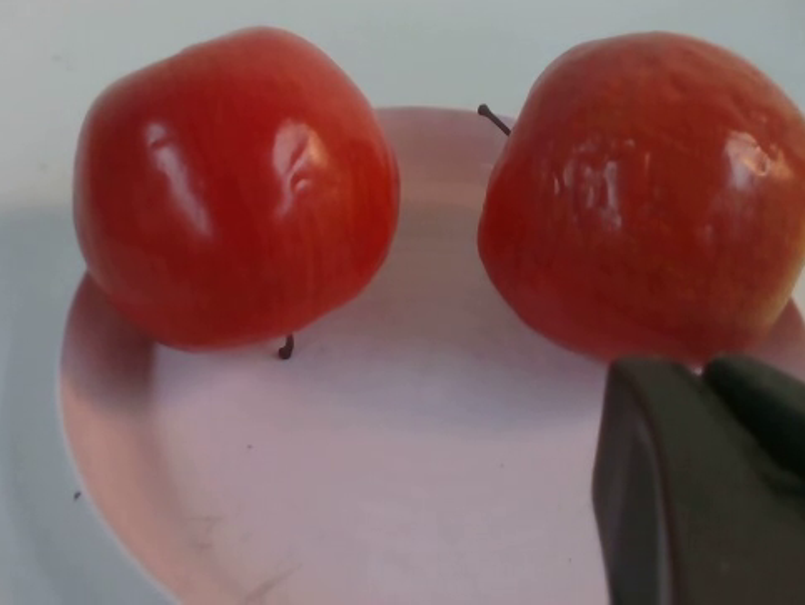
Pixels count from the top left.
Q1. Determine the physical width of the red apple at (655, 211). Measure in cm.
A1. About 6.3 cm

